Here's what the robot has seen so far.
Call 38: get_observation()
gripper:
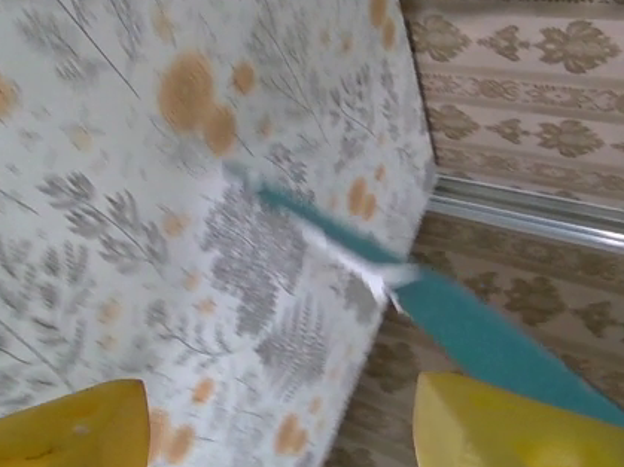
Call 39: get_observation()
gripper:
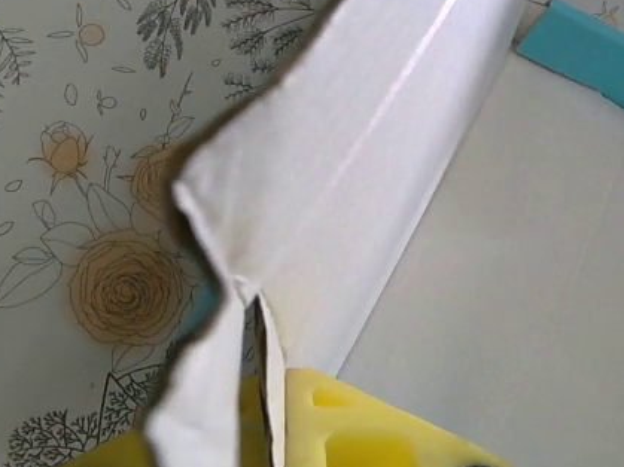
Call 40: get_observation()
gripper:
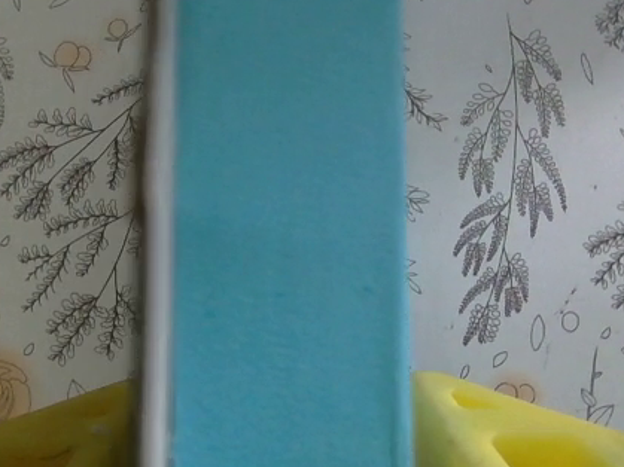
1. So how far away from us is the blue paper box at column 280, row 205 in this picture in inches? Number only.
2.6
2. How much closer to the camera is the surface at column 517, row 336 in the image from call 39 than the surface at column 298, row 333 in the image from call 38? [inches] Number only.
12.3
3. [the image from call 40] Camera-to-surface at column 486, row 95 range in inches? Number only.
7.8
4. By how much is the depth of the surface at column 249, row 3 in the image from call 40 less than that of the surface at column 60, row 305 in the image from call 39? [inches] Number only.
5.1
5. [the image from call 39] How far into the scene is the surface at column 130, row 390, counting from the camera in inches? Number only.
7.8
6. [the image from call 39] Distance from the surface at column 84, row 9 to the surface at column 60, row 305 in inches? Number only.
4.5
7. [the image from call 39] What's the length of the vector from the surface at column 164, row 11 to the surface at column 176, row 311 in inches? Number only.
4.7
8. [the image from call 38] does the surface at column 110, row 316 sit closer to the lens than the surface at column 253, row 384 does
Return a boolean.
True
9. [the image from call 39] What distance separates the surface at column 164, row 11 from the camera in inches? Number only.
8.8
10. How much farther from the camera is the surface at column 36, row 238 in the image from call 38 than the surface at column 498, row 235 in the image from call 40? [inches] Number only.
2.5
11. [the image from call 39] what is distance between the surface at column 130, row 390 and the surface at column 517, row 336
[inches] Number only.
5.6
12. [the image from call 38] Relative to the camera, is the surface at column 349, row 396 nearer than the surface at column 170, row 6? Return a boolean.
False
